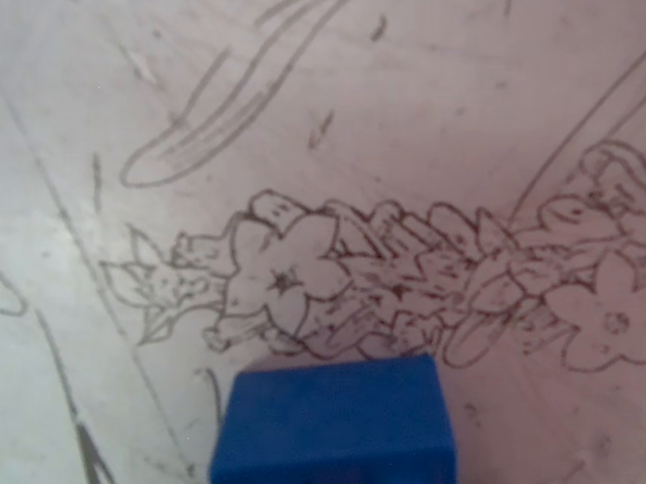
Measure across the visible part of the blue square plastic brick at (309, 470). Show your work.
Physical size ≈ 3.2 cm
Opposite edges: (211, 480), (455, 457)
Size in pixels = √((455 − 211)² + (480 − 457)²) = 245 px
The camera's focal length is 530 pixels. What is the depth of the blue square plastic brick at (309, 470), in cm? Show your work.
Depth = focal length × physical size / size in pixels = 530 × 3.2 / 245 = 6.9 cm
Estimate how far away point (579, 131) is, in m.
0.073
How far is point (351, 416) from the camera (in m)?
0.075
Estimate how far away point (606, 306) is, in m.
0.083
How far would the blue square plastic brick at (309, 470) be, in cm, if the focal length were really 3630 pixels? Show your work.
Depth = focal length × physical size / size in pixels = 3630 × 3.2 / 245 = 47.4 cm
